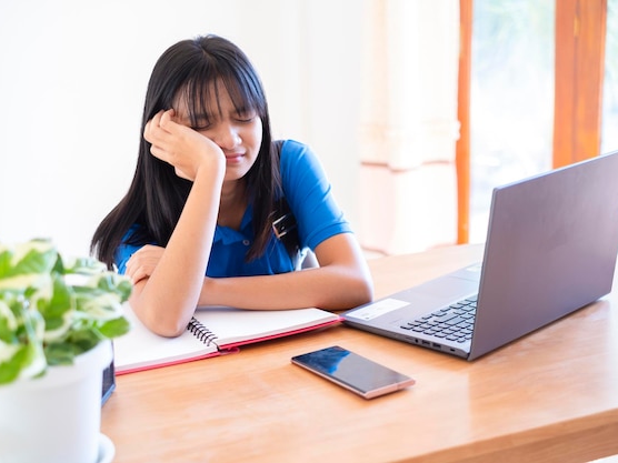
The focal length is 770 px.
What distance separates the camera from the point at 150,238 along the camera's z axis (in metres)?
1.52

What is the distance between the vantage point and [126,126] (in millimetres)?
2853

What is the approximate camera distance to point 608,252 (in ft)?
4.19

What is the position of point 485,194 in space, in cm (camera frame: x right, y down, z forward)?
(68, -14, 294)

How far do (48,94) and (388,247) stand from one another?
52.5 inches

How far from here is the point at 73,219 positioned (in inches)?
112

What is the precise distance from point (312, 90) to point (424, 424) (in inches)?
94.5

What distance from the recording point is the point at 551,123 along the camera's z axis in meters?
2.57

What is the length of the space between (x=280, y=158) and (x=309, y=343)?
57cm

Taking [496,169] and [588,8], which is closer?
[588,8]

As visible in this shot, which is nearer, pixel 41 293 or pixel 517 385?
pixel 41 293

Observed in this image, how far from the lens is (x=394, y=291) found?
4.62 feet

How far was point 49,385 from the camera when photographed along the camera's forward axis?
2.13 ft

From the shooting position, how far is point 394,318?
48.1 inches

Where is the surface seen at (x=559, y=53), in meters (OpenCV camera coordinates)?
(0.81, -0.57, 2.46)

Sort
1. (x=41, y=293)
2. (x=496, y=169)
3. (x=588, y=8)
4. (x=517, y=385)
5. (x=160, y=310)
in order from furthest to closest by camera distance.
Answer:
1. (x=496, y=169)
2. (x=588, y=8)
3. (x=160, y=310)
4. (x=517, y=385)
5. (x=41, y=293)

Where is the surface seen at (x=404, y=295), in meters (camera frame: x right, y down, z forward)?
(0.17, 0.11, 1.34)

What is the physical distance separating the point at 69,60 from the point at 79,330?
2.29m

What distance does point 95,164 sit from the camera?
283 cm

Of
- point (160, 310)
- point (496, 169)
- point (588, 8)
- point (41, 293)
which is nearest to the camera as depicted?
point (41, 293)

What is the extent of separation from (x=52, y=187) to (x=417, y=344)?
6.59ft

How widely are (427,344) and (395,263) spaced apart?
0.49 m

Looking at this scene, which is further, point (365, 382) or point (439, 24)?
point (439, 24)
